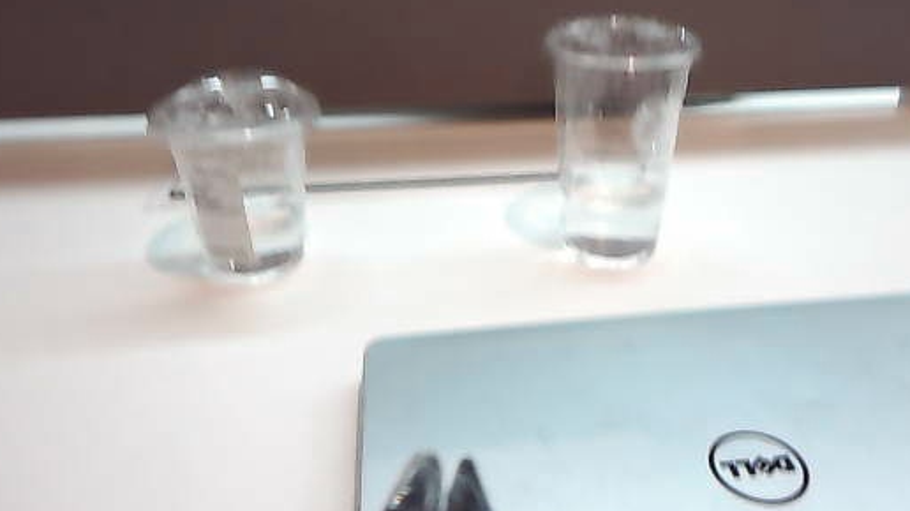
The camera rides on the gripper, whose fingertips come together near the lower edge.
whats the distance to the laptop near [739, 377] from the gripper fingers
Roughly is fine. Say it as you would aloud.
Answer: thirty-two centimetres
